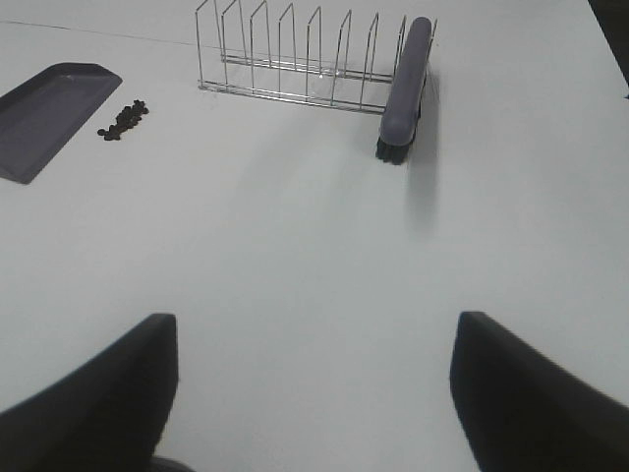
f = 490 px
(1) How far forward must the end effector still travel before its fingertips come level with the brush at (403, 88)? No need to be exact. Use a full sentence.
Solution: Along where the gripper points, the separation between its tips and the brush at (403, 88) is 42 cm.
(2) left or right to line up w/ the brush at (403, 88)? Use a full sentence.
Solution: The brush at (403, 88) lies to the gripper's right.
